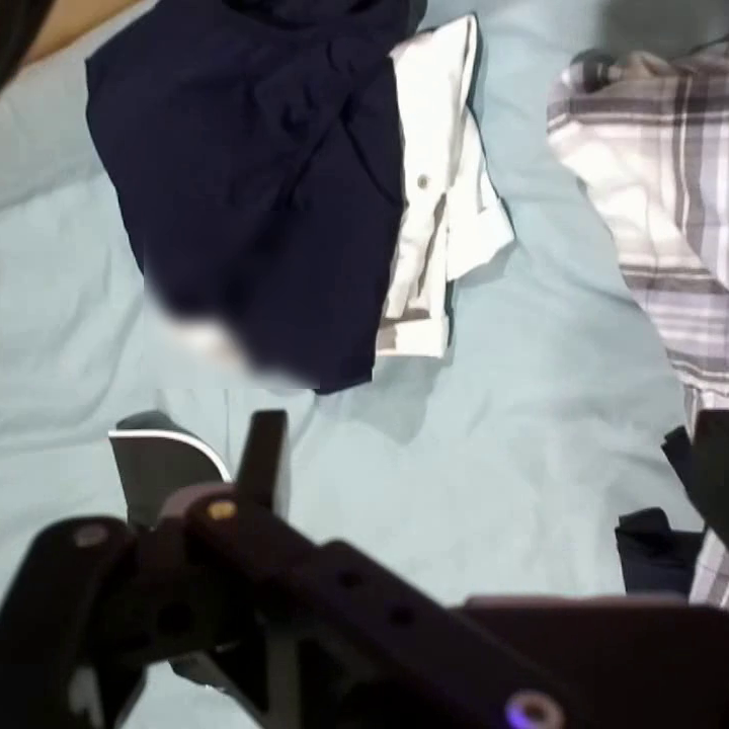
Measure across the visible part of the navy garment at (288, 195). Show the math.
Physical span ≈ 17.1 cm
Edges: (117, 195), (403, 195)
Span in the image = 403 - 117 = 286 px
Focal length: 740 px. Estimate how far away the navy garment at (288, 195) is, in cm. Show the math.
Depth = focal length × physical span / span in the image = 740 × 17.1 / 286 = 44.2 cm
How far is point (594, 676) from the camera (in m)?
0.08
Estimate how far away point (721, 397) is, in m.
0.42
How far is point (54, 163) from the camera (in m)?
0.64
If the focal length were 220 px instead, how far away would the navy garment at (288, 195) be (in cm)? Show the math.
Depth = focal length × physical span / span in the image = 220 × 17.1 / 286 = 13.2 cm
